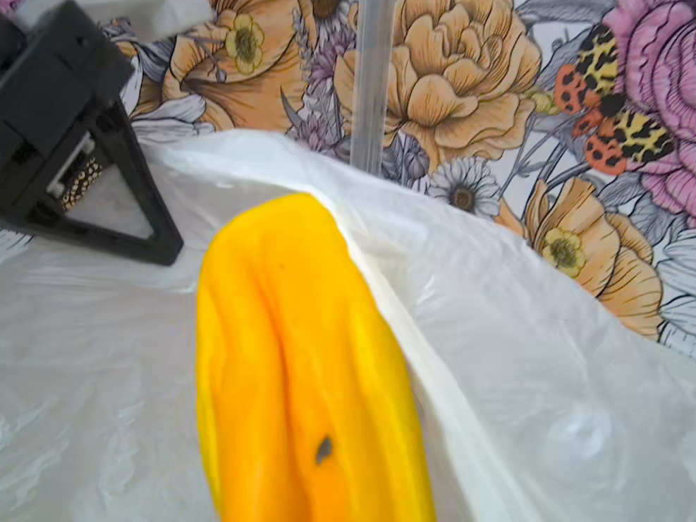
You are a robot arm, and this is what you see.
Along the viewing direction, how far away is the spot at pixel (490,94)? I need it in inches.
roughly 25.6 inches
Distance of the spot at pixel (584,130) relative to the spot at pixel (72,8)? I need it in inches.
roughly 21.9 inches
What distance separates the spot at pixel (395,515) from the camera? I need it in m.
roughly 0.075 meters
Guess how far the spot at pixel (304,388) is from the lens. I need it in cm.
roughly 8.5 centimeters
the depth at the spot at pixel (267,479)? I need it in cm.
roughly 7.5 centimeters
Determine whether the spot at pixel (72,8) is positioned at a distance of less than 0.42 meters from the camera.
yes
